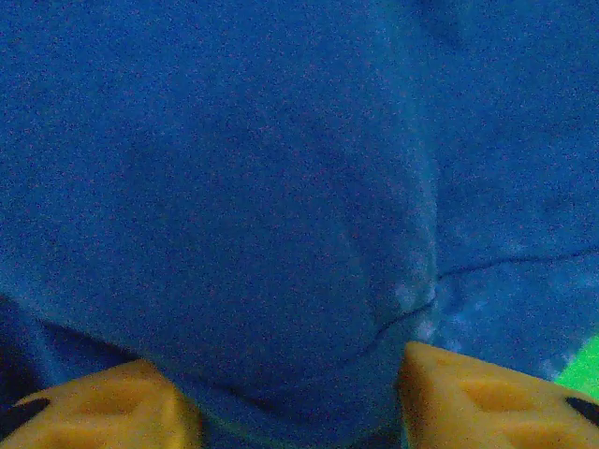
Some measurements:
**depth of pixel <242, 90>
(in centimetres) Return JSON.**
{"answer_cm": 6.0}

**Range to the blue tee at pixel <262, 187>? (in centimetres) Return JSON.**
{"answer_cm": 6.3}

**Q: distance between pixel <431, 414> and the blue tee at pixel <262, 187>? (in centimetres) Return JSON.**
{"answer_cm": 5.4}

**How far away from the viewer does pixel <249, 260> sit? (in centimetres) Return JSON.**
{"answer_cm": 6.4}

